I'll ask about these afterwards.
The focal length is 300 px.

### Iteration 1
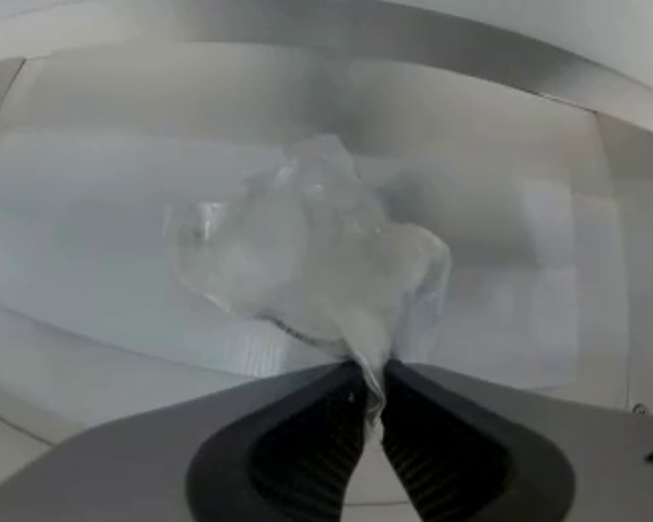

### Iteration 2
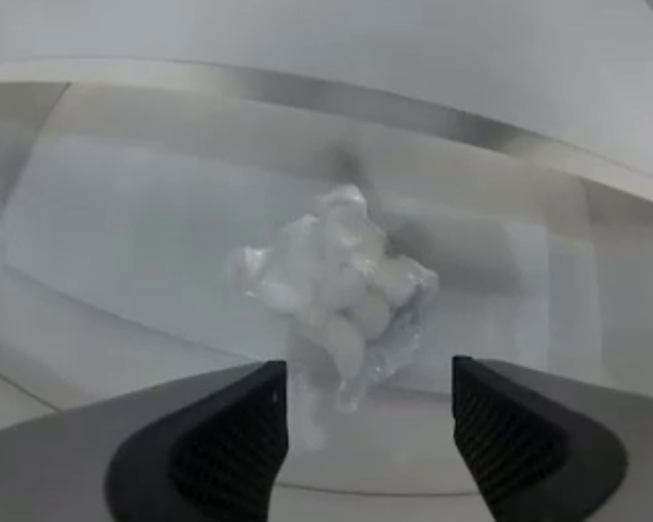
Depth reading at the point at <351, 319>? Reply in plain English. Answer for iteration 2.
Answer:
Its depth is about 163 mm.
